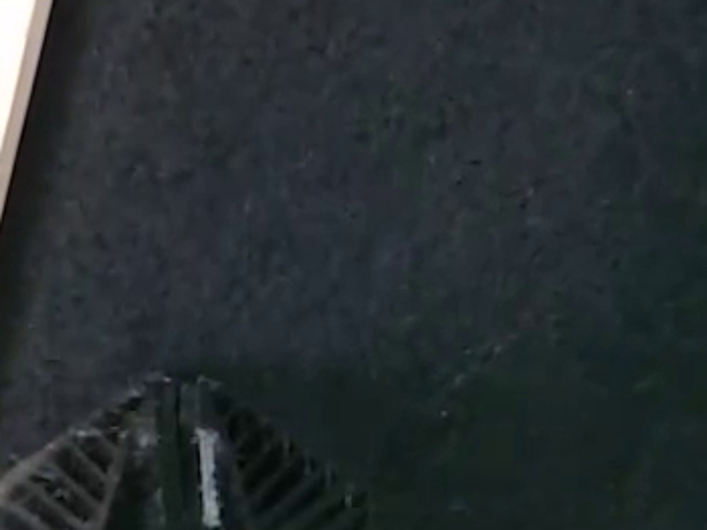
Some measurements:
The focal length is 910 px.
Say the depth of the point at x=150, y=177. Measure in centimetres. 11.6
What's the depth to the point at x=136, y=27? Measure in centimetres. 11.3
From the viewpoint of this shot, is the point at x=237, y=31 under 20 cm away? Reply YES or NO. YES.
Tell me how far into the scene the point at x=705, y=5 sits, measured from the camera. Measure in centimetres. 12.5
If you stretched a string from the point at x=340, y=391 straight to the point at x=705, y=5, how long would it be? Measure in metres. 0.069
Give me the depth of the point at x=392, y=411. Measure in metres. 0.128
